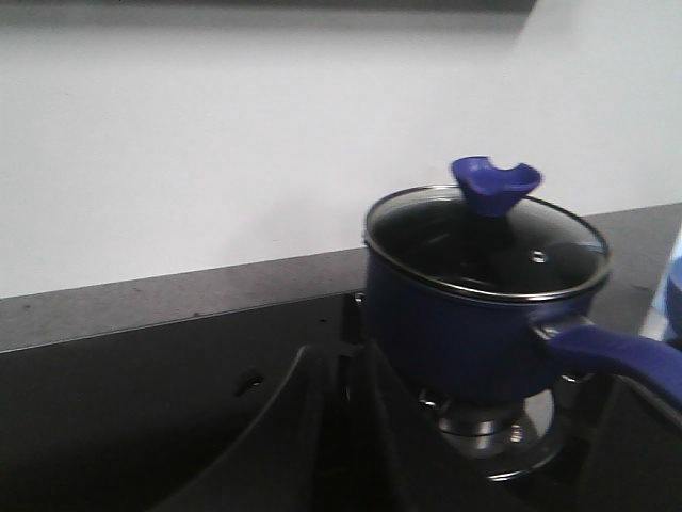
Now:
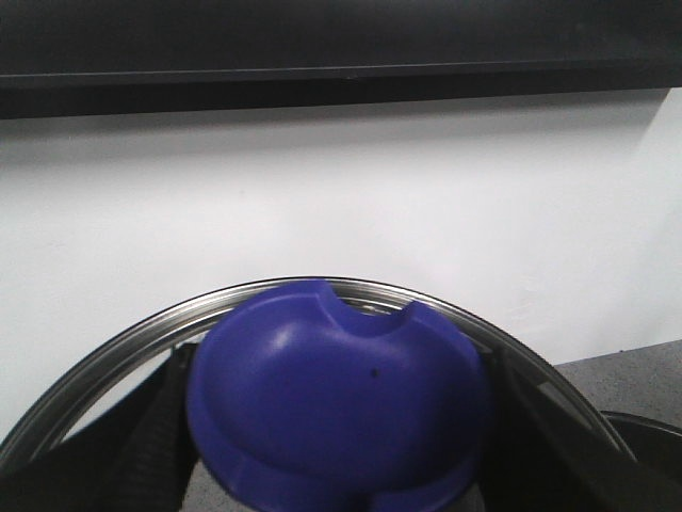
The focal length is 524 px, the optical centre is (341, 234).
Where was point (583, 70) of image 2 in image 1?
out of view
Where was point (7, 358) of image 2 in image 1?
[18, 187]
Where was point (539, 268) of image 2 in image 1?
[437, 145]
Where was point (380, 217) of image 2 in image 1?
[310, 90]
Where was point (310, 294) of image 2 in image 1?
moved
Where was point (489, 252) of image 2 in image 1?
[397, 127]
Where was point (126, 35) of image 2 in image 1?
out of view
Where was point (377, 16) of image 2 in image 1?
out of view
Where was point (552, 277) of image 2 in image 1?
[448, 154]
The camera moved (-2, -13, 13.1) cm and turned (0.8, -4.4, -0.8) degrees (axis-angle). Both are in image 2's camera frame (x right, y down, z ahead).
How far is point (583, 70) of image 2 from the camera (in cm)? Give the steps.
Same point in image 1: out of view, so can't triangulate
Estimated depth ≈ 34.2 cm
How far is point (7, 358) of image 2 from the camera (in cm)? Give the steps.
Same point in image 1: (18, 187)
Lens distortion: small
With the camera's turn undone = (18, 187) rotated by (-0.8, 4.4, 0.8) degrees = (72, 192)
Shift in y = 192 - 358 = -166 px
Pixels from centre = 192 - 234 = -42 px
Depth = (focal length · move down - pixels from centre · move ahead) / shift = (524 · (-13) - (-42) · 13.1) / (-166) = (-6812 - (-550.2)) / (-166) = -6261.8 / (-166) = 37.7 cm
